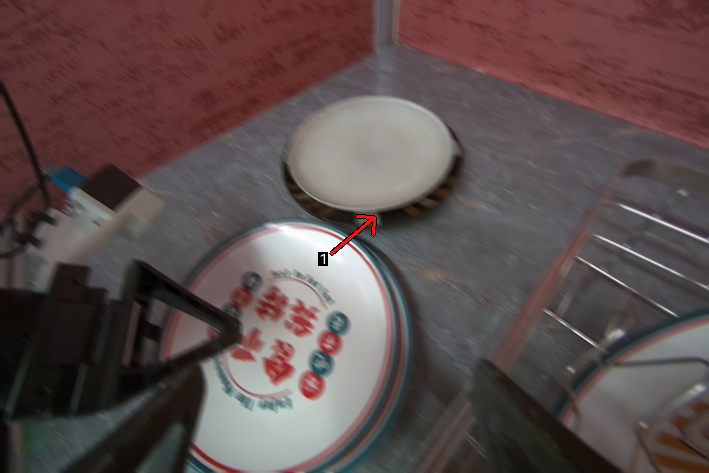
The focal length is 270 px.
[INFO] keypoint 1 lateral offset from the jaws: 5 cm to the right
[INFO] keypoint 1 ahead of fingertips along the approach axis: 20 cm
